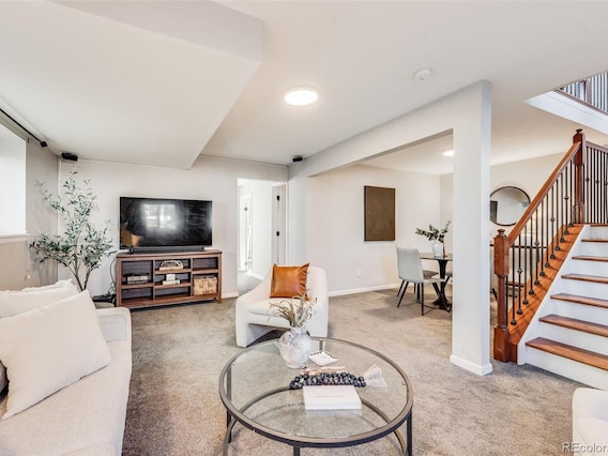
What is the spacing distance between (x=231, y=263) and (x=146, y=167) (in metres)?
1.96

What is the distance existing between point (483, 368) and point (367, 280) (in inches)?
120

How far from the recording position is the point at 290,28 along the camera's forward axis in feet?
5.50

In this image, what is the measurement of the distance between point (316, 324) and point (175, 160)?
2.86 m

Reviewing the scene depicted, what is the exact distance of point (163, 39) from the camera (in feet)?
4.58

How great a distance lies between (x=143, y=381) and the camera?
2071 millimetres

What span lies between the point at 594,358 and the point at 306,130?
3.20m

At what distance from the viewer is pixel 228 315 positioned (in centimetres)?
372

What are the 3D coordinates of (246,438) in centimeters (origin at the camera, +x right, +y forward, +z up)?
(-31, 156, -113)

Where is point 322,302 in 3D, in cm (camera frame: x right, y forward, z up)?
(17, 269, -68)

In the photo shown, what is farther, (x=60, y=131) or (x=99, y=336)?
(x=60, y=131)

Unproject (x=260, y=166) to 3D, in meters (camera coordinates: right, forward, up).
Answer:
(-0.77, 5.06, 1.08)

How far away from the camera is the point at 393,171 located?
18.8ft

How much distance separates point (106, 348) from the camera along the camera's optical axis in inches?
57.5

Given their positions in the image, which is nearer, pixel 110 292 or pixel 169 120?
pixel 169 120

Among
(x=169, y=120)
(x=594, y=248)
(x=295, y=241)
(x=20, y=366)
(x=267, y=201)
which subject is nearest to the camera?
(x=20, y=366)

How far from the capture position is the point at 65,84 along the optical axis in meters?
1.77

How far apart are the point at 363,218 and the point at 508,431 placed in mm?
3890

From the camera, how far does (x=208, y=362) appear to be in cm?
240

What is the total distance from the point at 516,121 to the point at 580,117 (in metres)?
0.74

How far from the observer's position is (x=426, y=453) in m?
1.50

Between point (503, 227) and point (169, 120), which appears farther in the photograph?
point (503, 227)

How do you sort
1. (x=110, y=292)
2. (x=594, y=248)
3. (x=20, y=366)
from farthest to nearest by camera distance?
(x=110, y=292) → (x=594, y=248) → (x=20, y=366)
